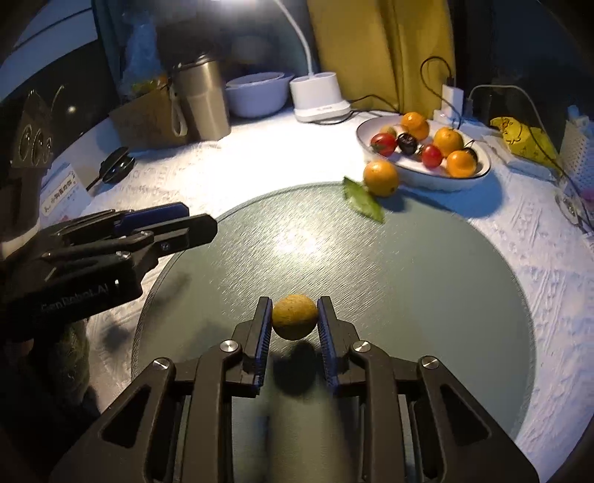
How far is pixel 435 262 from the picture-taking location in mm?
150

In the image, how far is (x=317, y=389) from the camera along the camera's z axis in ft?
0.363

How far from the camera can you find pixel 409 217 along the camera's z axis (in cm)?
18.4

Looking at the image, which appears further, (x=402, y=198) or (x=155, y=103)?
(x=155, y=103)

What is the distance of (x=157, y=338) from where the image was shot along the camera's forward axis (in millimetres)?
143

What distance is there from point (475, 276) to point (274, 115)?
1.440 feet

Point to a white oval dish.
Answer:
(479, 173)

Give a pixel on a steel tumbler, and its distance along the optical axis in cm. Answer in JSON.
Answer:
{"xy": [202, 99], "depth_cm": 29.9}

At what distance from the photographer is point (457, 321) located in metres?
0.118

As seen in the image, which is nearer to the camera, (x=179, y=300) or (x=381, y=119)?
(x=179, y=300)

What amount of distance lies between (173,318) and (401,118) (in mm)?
376

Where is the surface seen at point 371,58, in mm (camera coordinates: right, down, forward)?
(141, -336, 298)

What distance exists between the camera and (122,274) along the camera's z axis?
6.9 cm

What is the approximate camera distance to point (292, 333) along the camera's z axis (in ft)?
0.359

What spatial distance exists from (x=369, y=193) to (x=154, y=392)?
0.717 feet

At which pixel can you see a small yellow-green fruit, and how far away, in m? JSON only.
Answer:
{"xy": [294, 317], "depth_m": 0.107}

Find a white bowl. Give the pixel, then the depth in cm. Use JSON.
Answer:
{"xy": [256, 95], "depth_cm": 35.3}

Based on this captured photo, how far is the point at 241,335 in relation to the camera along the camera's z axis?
0.286 ft

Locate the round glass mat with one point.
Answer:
[427,297]

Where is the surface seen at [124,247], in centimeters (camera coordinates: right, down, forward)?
(-7.6, 0.2, 8.3)

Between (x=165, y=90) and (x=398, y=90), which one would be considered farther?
(x=398, y=90)

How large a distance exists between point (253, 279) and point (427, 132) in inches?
11.49

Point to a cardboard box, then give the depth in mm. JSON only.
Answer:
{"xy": [149, 119], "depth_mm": 341}
